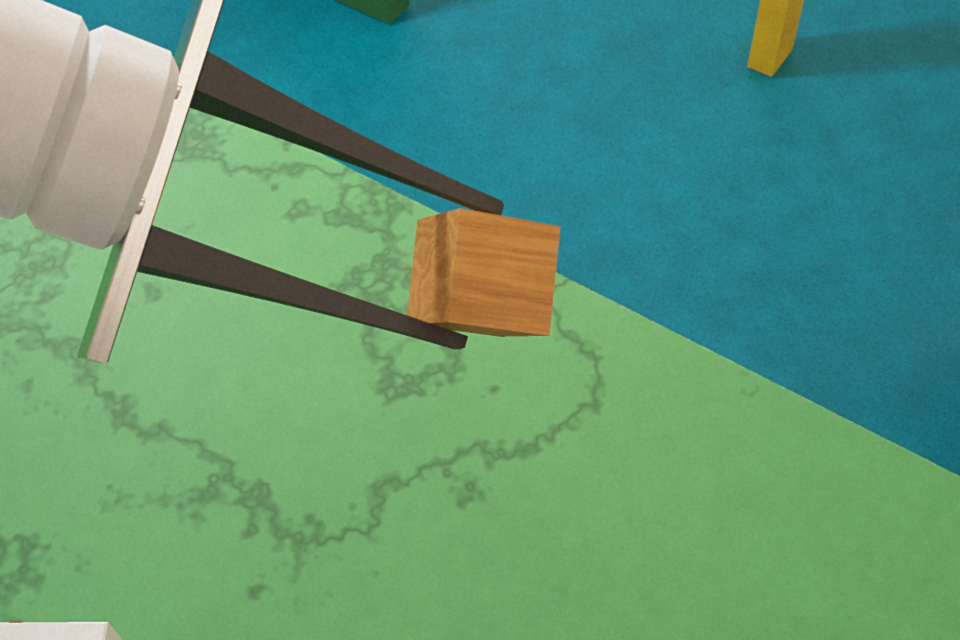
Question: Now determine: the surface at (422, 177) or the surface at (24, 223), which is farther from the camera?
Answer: The surface at (24, 223)

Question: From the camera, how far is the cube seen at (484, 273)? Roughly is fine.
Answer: 366 millimeters

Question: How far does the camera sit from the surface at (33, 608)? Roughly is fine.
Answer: 505 millimeters

